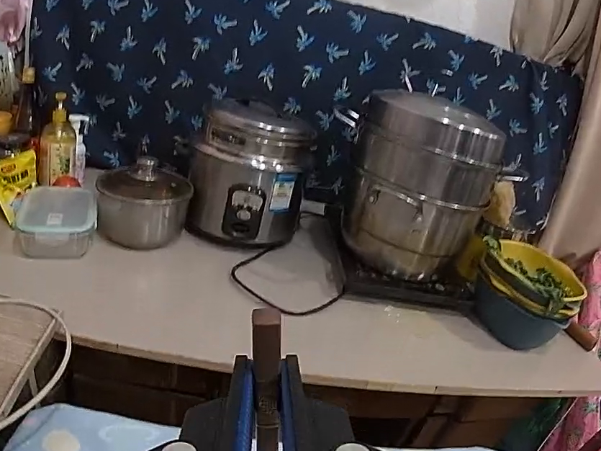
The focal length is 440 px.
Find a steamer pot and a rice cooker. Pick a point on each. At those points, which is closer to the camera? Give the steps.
Steamer pot: at (422, 187), depth ≈ 71.6 cm
Rice cooker: at (251, 187), depth ≈ 80.6 cm
Comparison: 71.6 < 80.6
Answer: steamer pot
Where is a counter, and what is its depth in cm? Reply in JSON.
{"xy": [157, 289], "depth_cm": 71.0}
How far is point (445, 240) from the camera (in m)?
0.76
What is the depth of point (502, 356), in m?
0.72
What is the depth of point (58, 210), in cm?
73.7
